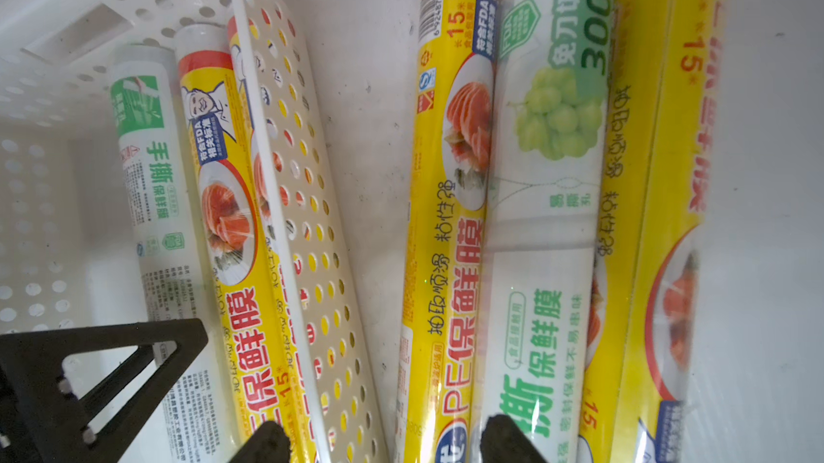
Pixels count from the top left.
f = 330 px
Is the yellow roll at <450, 221> positioned to the left of the end effector? Return a boolean. False
If the white-green roll at <546, 221> were moved to the right, would it end up farther from the gripper? Return a boolean. True
In the camera frame, which vertical direction should the end effector take to avoid the yellow roll at <450, 221>: down or up? down
